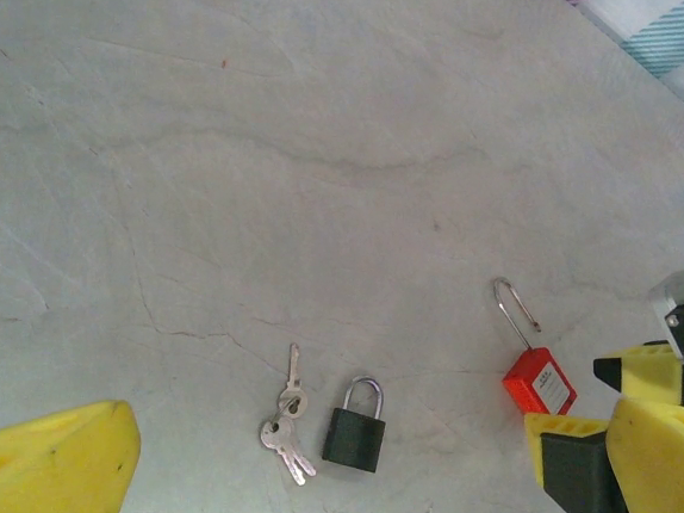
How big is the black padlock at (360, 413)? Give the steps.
True size: about 5.1 cm
Edge pixels: (348, 465), (369, 377)
Size in pixels = sqrt((369 - 348)^2 + (465 - 377)^2) = 90 px
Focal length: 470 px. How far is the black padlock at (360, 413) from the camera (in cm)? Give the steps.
Depth = focal length * true size / size in pixels = 470 * 5.1 / 90 = 26.6 cm
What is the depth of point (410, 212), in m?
0.334
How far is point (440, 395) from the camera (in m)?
0.308
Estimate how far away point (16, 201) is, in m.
0.214
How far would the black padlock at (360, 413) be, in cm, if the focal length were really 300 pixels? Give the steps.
Depth = focal length * true size / size in pixels = 300 * 5.1 / 90 = 17.0 cm
